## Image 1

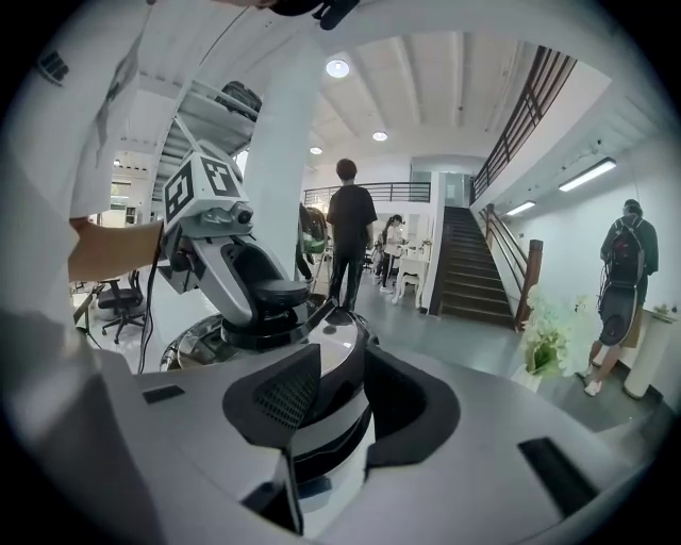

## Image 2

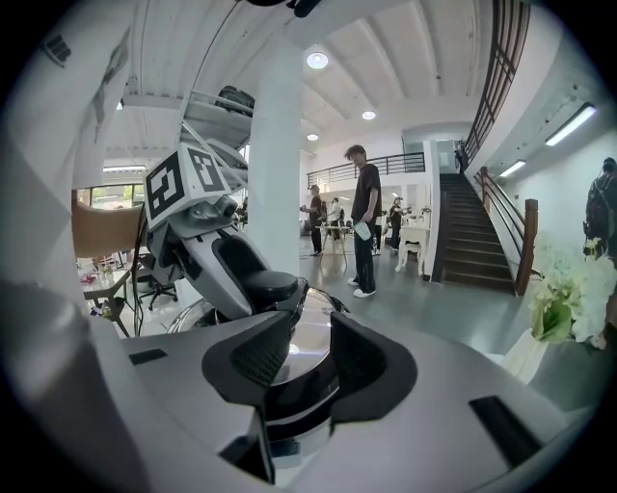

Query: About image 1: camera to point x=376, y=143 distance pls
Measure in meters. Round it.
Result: 5.8
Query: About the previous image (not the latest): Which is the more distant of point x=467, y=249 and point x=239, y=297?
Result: point x=467, y=249
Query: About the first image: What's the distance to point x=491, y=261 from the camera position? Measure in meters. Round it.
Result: 2.6
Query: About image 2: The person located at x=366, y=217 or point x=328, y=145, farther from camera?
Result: point x=328, y=145
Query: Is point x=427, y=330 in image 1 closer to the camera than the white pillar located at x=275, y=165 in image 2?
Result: No
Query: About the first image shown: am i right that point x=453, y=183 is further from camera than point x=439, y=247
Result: Yes
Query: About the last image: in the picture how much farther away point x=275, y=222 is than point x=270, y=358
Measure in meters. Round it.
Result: 0.7
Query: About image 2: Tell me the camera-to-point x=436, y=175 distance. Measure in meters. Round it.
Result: 1.5
